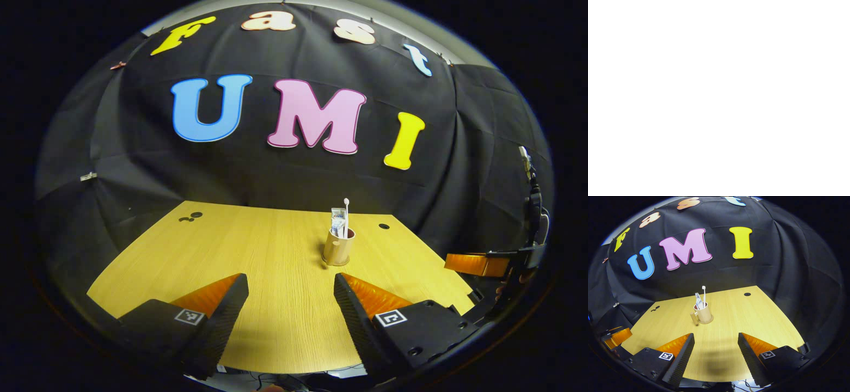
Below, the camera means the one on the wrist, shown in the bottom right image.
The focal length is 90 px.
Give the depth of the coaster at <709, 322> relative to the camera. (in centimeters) approximately 44.5 centimeters
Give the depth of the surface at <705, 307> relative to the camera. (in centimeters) approximately 42.6 centimeters
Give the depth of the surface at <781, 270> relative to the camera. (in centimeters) approximately 60.6 centimeters
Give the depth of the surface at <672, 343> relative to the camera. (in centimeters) approximately 9.4 centimeters
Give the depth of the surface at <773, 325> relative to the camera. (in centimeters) approximately 32.4 centimeters
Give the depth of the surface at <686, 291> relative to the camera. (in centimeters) approximately 75.8 centimeters
